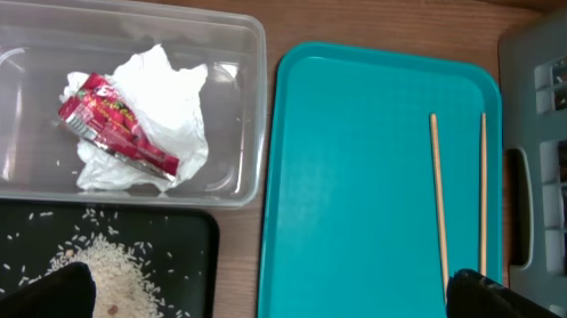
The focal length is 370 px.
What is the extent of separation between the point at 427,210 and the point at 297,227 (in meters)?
0.171

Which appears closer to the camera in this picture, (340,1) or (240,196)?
(240,196)

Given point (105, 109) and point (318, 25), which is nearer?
point (105, 109)

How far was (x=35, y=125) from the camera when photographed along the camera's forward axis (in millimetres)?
404

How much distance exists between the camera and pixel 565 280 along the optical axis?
1.378 feet

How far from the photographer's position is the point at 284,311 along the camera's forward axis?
0.433m

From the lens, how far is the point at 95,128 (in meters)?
0.372

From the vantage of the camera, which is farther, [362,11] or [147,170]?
[362,11]

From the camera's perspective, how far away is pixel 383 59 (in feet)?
1.587

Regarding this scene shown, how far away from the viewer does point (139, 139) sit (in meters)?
0.382

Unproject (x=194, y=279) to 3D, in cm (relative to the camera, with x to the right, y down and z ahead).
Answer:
(-10.1, 13.7, 41.9)

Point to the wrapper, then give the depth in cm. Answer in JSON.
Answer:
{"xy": [113, 130], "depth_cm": 37.4}

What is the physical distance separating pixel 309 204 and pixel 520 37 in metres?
0.357

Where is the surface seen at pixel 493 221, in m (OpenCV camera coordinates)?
(0.271, 0.081, 0.485)

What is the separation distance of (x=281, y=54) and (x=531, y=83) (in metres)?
0.319

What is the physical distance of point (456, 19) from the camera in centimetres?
52.3

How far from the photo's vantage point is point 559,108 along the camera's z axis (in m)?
0.438

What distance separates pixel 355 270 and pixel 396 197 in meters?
0.105

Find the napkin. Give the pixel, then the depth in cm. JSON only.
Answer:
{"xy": [163, 88], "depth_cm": 41.5}
